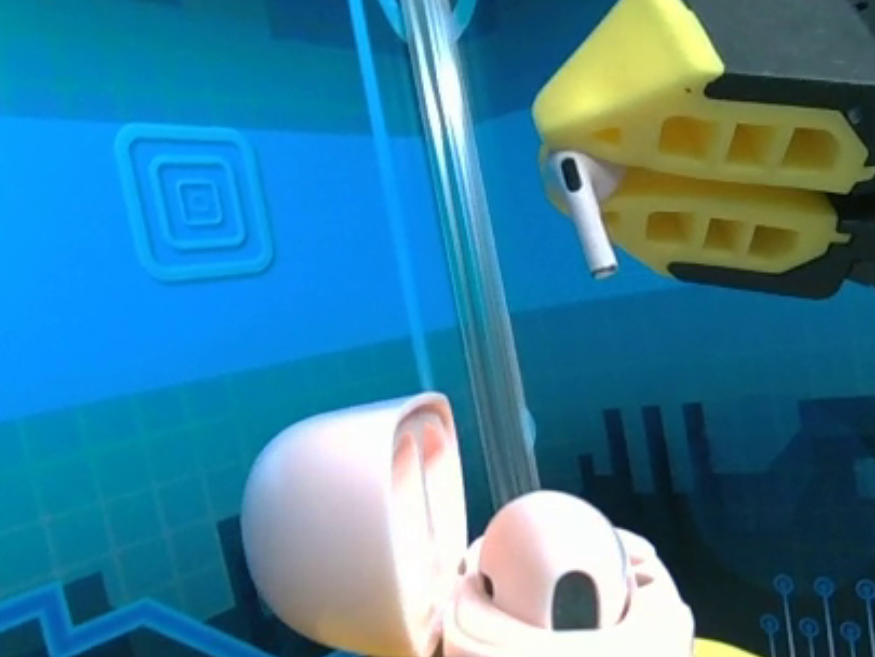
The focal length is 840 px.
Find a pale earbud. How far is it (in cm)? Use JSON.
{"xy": [554, 565], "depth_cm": 6.6}
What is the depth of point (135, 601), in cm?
57.5
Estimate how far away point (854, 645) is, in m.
0.723
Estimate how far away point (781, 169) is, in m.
0.164
